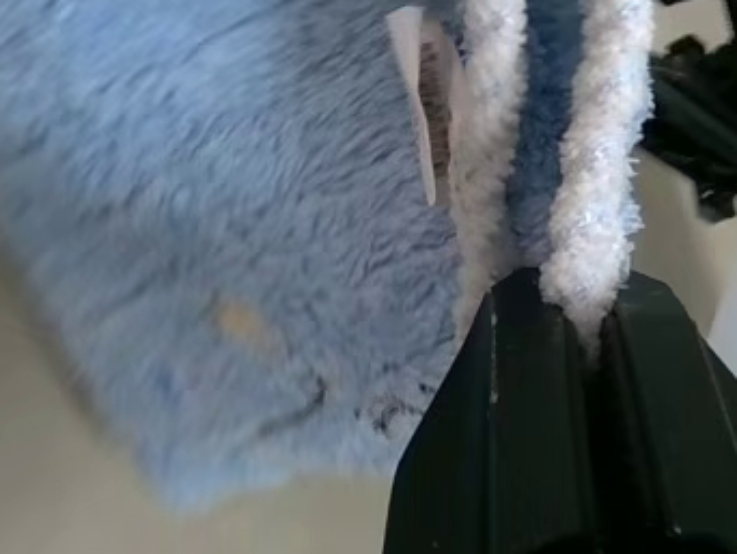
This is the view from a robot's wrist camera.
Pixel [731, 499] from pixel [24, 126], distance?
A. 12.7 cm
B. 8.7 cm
A
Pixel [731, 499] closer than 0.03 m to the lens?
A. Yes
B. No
B
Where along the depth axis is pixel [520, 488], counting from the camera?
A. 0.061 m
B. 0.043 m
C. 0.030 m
A
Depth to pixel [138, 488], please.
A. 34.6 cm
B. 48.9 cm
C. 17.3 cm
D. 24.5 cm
C
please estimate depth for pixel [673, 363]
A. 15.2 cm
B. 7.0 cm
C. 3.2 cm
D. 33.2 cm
B
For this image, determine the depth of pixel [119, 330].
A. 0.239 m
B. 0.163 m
B
